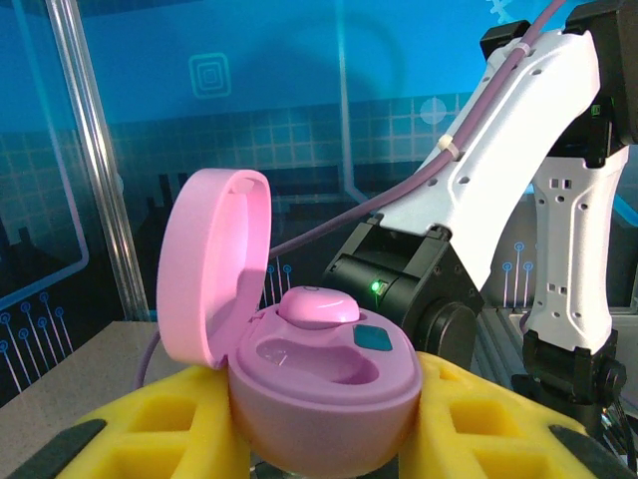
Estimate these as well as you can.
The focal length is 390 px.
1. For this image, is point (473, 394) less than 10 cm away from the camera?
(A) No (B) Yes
B
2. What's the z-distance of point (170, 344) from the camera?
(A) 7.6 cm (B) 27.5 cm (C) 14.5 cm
A
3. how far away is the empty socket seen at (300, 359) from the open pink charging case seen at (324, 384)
1.0 cm
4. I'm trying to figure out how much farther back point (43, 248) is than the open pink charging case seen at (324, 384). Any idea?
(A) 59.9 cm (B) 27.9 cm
A
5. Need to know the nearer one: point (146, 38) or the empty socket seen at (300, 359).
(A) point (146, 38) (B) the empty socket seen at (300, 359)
B
